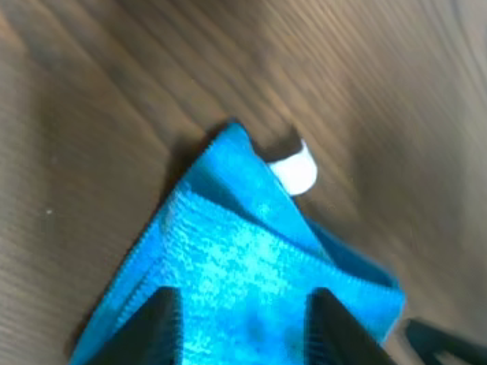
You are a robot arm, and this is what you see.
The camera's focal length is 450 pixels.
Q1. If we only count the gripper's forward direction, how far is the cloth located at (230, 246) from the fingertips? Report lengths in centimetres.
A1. 9.2 centimetres.

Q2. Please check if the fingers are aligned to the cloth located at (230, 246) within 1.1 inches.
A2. No.

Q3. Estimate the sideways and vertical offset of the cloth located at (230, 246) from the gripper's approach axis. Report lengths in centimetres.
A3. Left 0.3 centimetres, then down 5.6 centimetres.

